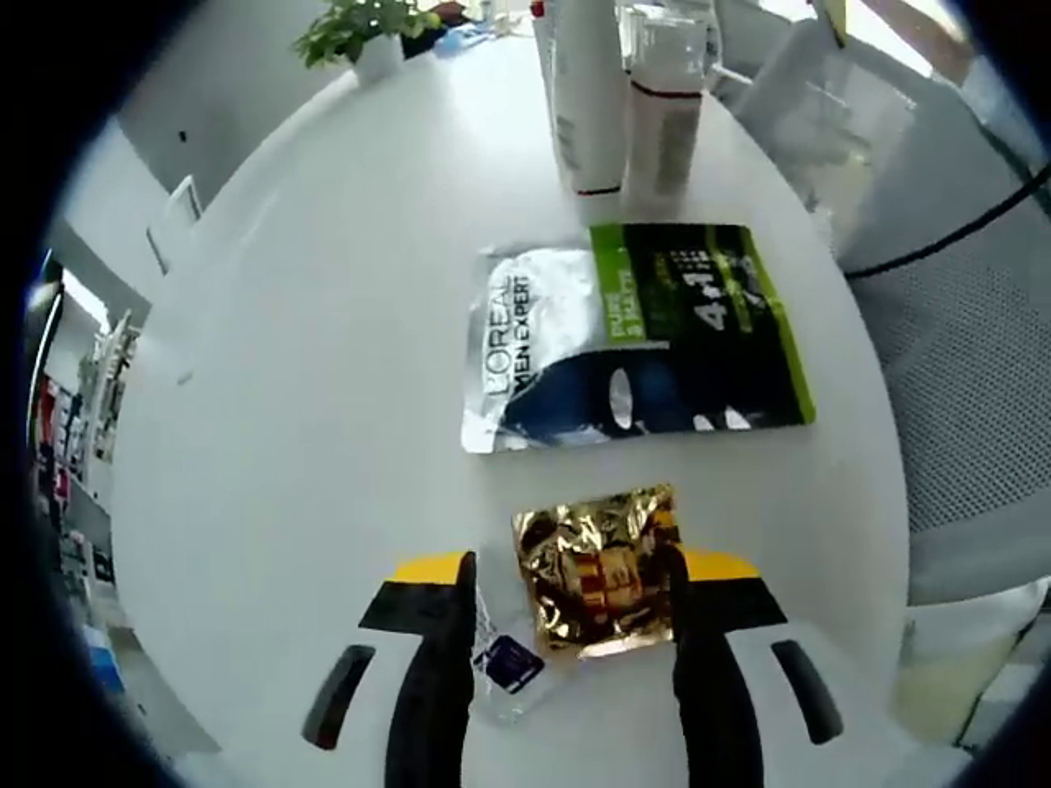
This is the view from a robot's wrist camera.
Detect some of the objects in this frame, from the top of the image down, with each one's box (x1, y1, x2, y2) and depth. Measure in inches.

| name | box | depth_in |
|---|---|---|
| silver and black packet | [461, 223, 815, 453] | 5.9 |
| gold foil packet | [512, 484, 680, 658] | 4.5 |

